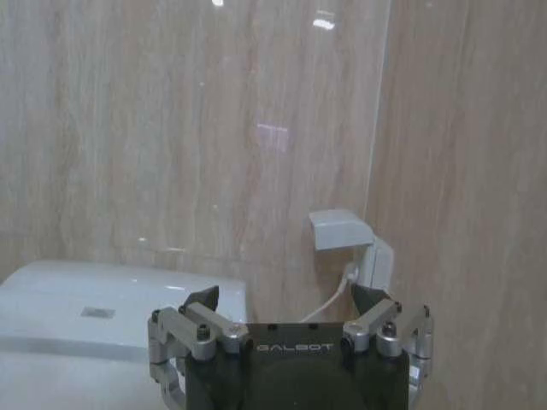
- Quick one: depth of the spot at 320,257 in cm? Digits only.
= 64.5
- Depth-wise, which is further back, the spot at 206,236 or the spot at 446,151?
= spot at 206,236
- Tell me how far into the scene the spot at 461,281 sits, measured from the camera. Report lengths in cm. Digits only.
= 34.0
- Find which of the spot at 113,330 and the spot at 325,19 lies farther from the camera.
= spot at 325,19
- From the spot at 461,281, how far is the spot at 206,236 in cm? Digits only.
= 48.5
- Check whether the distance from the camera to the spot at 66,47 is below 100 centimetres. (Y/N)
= Y
